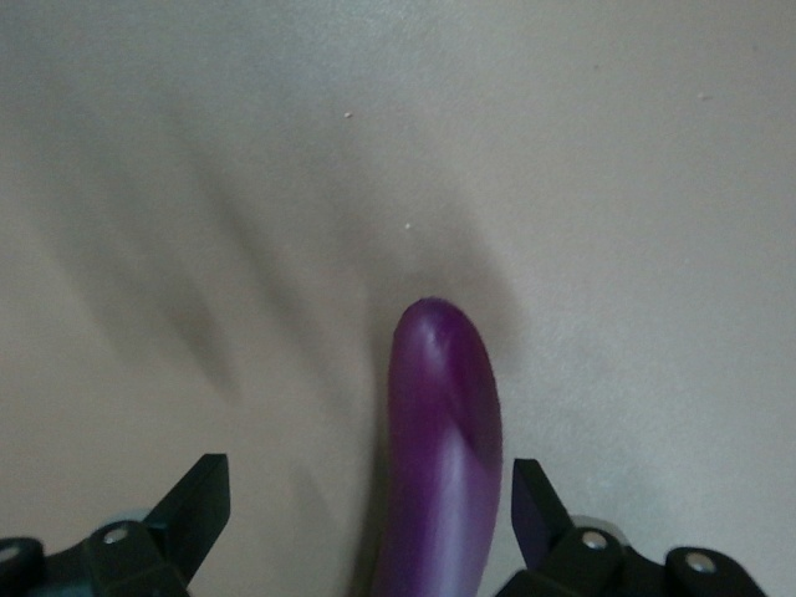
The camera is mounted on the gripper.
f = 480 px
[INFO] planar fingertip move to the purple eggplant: 23 mm right; 31 mm up
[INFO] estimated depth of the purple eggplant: 148 mm
